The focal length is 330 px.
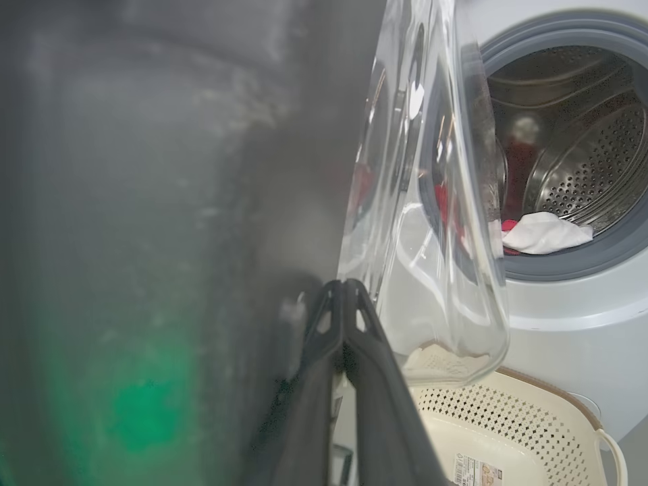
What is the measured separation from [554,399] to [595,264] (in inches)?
9.32

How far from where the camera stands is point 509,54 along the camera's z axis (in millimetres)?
354

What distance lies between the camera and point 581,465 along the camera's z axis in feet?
1.47

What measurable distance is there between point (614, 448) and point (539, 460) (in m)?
0.15

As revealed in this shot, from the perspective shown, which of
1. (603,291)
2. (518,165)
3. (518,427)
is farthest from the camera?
(518,165)

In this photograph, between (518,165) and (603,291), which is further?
(518,165)

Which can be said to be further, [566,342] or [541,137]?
[541,137]

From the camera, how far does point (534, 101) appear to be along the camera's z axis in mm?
615

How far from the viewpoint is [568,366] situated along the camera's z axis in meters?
0.48

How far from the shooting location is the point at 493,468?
51.9cm

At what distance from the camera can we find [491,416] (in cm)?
56.3

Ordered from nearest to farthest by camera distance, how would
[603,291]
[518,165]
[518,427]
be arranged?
[603,291]
[518,427]
[518,165]

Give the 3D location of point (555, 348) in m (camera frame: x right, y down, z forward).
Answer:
(0.350, 0.161, 0.479)

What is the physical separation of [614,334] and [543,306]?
9.5 centimetres

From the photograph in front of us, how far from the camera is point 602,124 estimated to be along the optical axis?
0.57 meters

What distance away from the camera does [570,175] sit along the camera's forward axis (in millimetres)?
639

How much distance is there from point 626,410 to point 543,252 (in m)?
0.28

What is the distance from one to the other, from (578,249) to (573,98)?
0.34 m

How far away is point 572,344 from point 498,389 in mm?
145

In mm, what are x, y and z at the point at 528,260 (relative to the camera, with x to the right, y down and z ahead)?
(301, 27, 470)

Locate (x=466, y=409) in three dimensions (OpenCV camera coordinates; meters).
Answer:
(0.254, 0.298, 0.578)

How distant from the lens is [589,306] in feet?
1.45

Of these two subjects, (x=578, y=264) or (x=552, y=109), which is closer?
(x=578, y=264)
